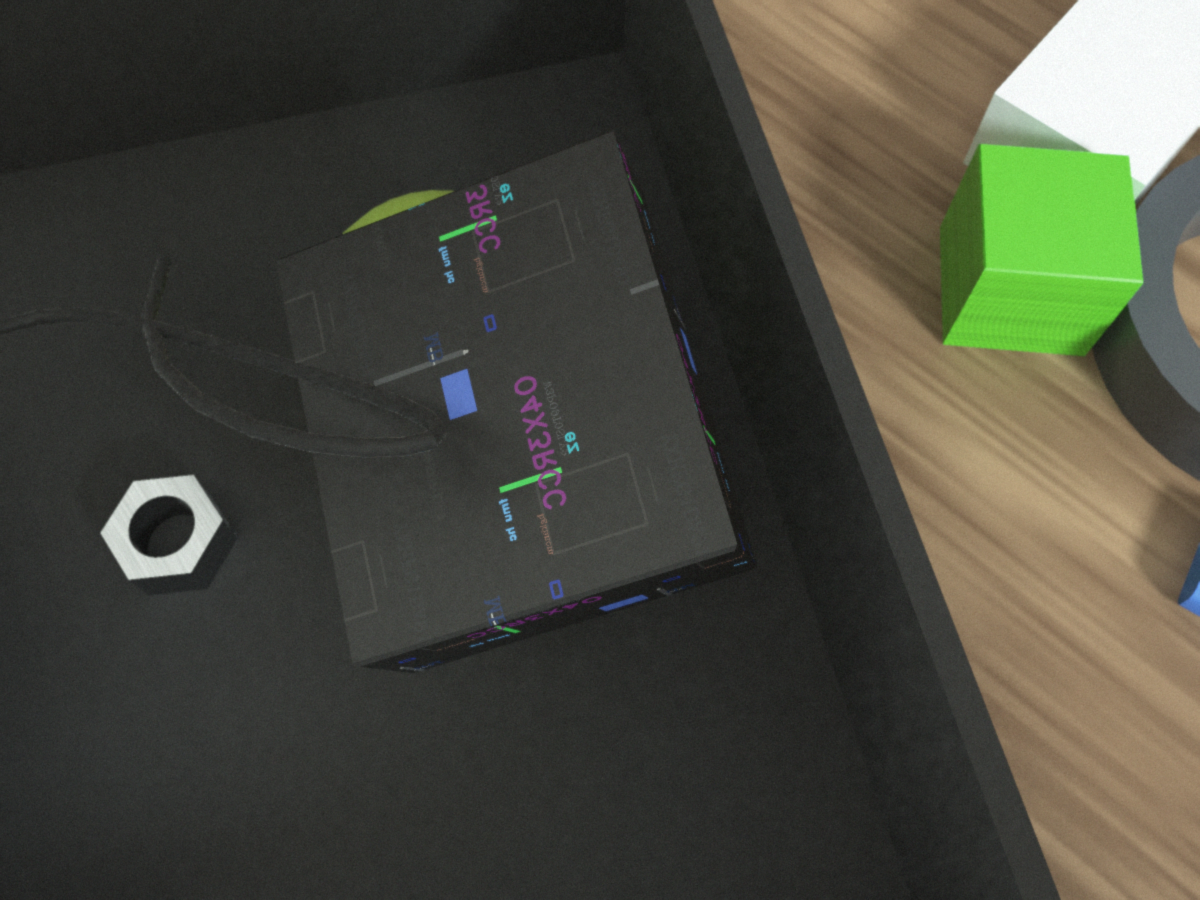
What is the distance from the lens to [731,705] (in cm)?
28.0

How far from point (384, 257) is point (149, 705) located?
5.10 inches

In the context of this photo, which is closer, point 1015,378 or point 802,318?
point 802,318

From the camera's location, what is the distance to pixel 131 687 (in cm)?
28.2

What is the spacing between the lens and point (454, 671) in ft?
0.931

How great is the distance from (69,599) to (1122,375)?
279mm

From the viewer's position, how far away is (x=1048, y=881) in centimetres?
19.7

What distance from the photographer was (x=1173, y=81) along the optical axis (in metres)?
0.322

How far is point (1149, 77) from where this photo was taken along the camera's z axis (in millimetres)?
322

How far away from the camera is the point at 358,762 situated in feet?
0.903

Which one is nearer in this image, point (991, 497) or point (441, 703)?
point (441, 703)

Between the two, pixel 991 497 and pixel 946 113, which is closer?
pixel 991 497

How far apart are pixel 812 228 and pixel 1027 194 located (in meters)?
0.064

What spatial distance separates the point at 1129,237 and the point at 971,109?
85 mm

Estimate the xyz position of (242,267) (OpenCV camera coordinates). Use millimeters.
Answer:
(-102, -52, 331)

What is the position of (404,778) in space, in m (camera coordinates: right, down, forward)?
(-0.046, 0.078, 0.274)

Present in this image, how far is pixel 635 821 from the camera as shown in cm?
27.0
